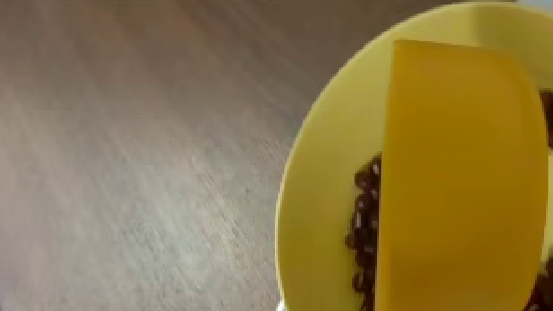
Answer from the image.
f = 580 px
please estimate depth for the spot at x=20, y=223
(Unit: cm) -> 49.3 cm
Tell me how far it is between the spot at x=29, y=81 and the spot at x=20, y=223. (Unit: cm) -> 12.0 cm
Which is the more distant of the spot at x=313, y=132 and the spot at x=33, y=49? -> the spot at x=33, y=49
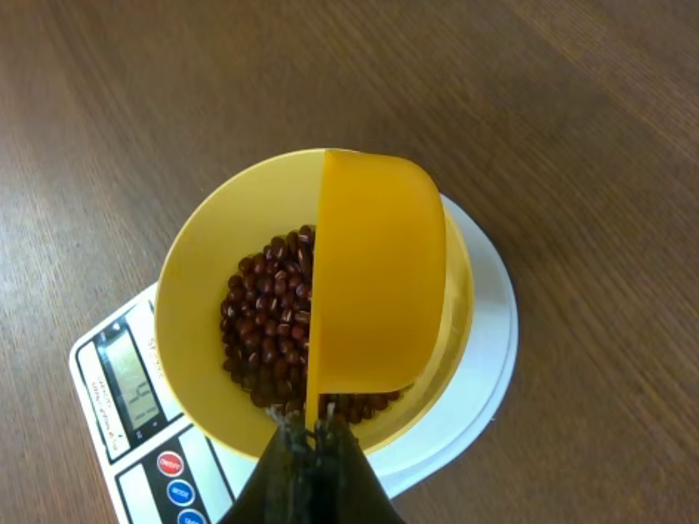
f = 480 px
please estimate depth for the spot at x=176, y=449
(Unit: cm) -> 22.6 cm
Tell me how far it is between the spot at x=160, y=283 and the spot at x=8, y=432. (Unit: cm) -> 17.4 cm
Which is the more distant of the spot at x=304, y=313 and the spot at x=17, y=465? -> the spot at x=17, y=465
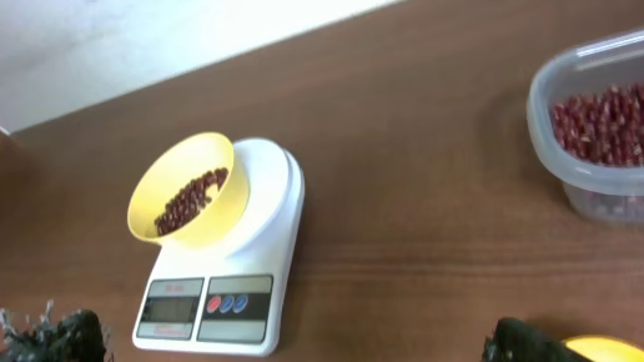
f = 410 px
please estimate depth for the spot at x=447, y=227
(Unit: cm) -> 32.4 cm
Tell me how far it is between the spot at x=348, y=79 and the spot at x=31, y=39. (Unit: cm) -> 61.9 cm
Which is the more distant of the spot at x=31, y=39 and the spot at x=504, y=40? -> the spot at x=31, y=39
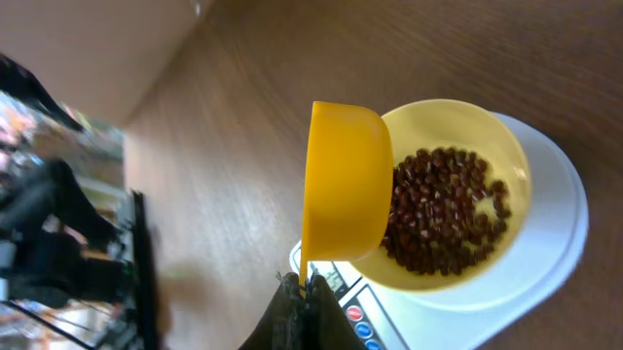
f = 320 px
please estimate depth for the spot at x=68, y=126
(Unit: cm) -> 24.6 cm
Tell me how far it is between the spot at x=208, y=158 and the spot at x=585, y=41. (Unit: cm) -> 47.6 cm
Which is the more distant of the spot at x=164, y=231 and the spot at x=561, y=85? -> the spot at x=164, y=231
